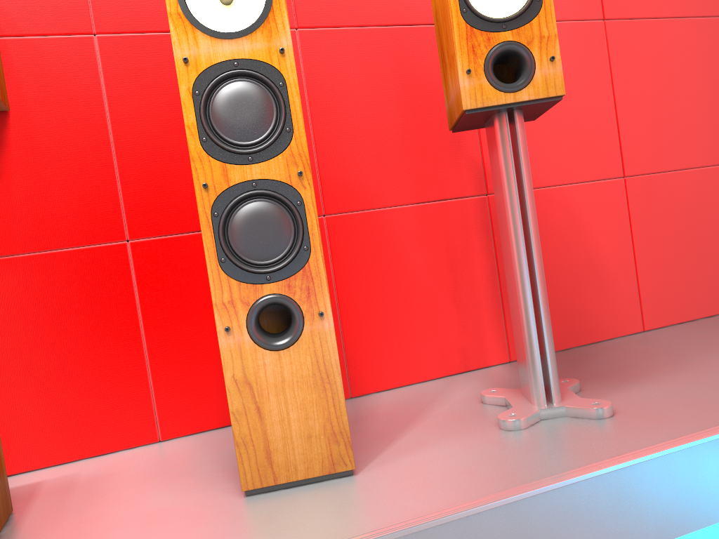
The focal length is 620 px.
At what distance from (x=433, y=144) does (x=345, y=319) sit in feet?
1.83

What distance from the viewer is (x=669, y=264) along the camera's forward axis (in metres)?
2.04

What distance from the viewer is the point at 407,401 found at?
1573 mm

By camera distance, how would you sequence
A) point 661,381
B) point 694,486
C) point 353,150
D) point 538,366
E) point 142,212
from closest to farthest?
point 694,486 → point 538,366 → point 661,381 → point 142,212 → point 353,150

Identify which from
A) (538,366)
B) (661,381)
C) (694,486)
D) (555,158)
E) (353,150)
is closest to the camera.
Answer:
(694,486)

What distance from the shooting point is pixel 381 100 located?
1.72m

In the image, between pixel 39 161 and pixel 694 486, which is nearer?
pixel 694 486

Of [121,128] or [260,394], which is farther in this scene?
[121,128]

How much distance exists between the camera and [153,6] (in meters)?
1.53

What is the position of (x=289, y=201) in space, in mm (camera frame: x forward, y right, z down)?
(1091, -122, -119)

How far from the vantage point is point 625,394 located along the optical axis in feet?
4.49

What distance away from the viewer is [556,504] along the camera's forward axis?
96 centimetres

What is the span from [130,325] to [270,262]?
1.98ft

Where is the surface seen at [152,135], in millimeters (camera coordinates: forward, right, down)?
(1530, -508, -330)

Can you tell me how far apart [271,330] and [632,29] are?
1548 mm

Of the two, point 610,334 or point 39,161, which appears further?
point 610,334

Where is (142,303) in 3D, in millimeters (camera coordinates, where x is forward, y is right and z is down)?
(1520, -530, 83)

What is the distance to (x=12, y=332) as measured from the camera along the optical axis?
4.69 feet

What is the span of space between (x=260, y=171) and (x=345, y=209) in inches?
24.3

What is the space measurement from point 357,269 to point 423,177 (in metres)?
0.33

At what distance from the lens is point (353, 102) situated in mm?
1697

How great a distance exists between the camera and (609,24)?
6.46ft

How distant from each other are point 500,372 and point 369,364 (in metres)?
0.37
